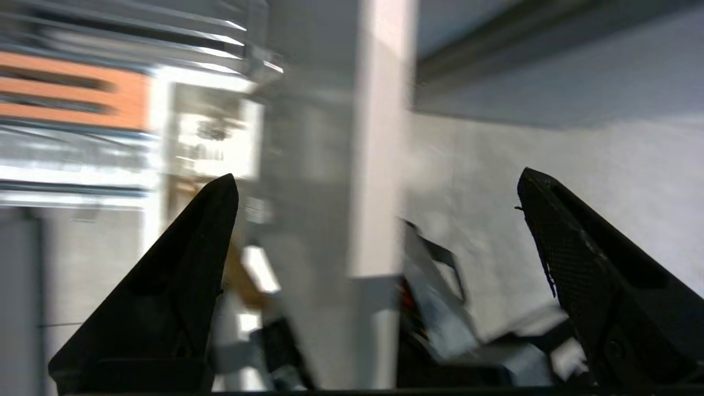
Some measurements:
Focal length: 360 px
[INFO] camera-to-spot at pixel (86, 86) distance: 29.0 cm
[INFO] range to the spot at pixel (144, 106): 30.6 cm
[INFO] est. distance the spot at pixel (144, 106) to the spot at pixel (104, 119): 3.2 cm
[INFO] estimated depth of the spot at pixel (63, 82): 28.5 cm
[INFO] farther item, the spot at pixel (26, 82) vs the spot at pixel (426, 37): the spot at pixel (426, 37)
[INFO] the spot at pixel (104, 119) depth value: 29.6 cm
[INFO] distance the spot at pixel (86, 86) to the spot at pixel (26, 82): 3.9 cm
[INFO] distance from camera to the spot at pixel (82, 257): 78.9 cm
